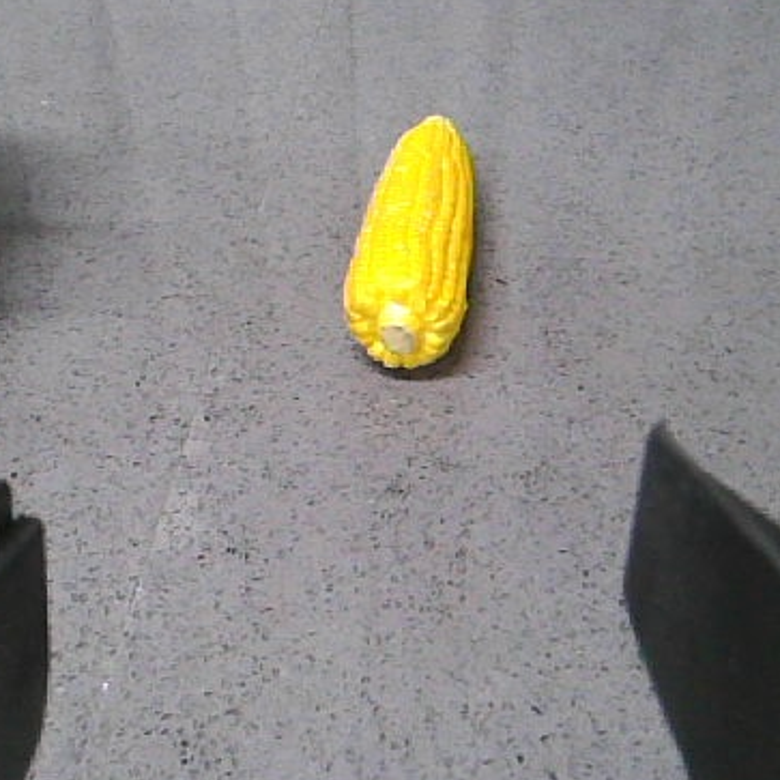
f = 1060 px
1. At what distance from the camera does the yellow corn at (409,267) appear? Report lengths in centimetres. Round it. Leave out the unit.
42
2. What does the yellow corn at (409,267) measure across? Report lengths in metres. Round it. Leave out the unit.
0.05
